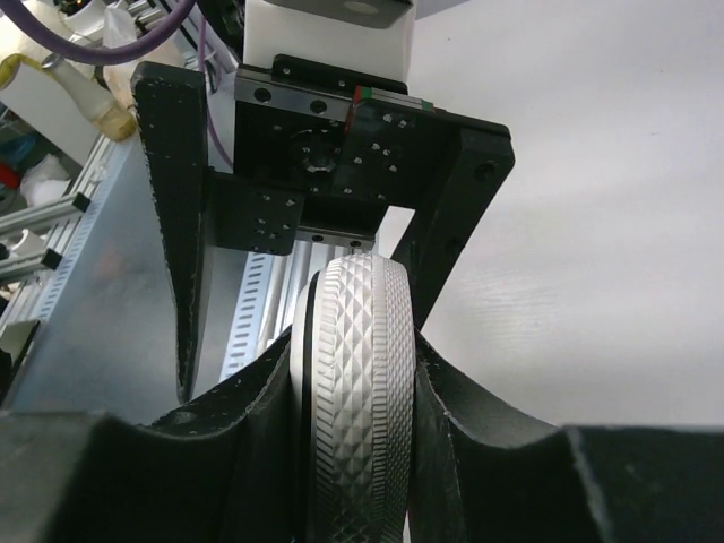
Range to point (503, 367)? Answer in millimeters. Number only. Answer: 353
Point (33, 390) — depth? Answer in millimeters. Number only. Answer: 574
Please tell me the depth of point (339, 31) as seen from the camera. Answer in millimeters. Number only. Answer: 149
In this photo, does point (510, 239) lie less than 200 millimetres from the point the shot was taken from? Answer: no
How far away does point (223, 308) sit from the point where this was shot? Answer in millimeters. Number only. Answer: 511
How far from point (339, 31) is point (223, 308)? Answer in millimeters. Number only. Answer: 412
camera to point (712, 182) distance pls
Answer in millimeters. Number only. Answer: 362
